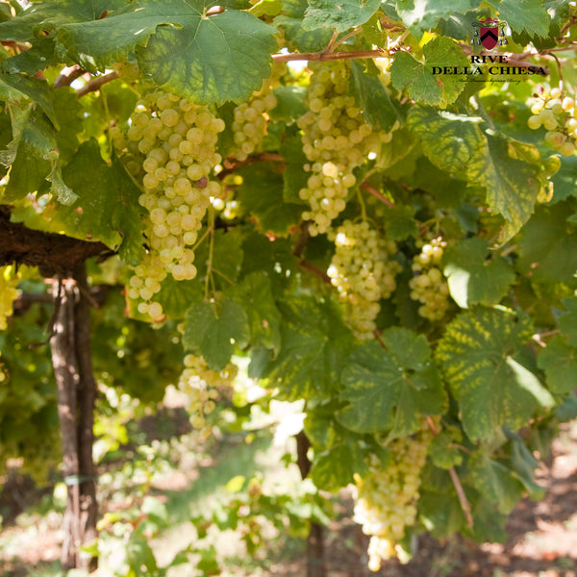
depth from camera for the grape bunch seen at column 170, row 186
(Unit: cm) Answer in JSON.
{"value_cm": 85.2}
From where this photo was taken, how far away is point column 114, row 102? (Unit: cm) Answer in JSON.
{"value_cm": 112.3}
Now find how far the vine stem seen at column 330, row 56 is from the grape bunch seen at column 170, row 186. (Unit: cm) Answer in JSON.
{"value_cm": 20.4}
